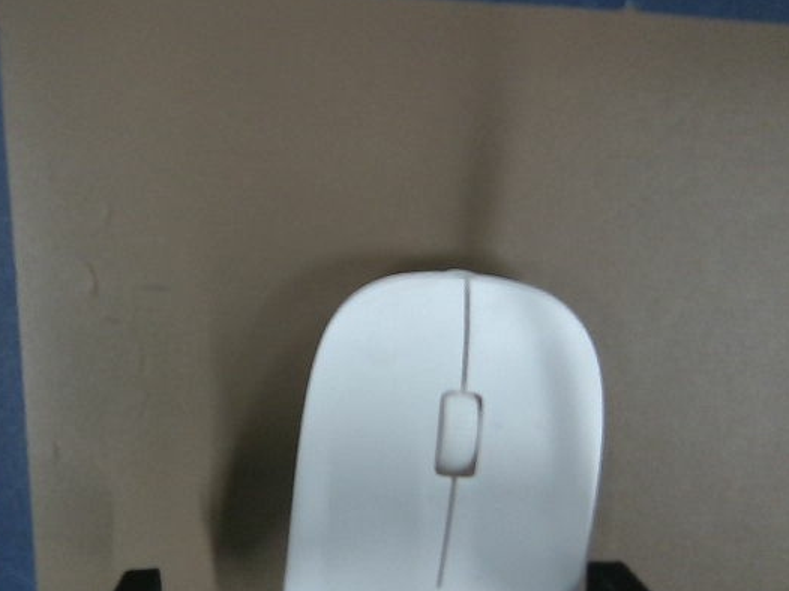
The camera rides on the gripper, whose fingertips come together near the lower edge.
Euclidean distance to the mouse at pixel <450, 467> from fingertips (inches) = 2.0
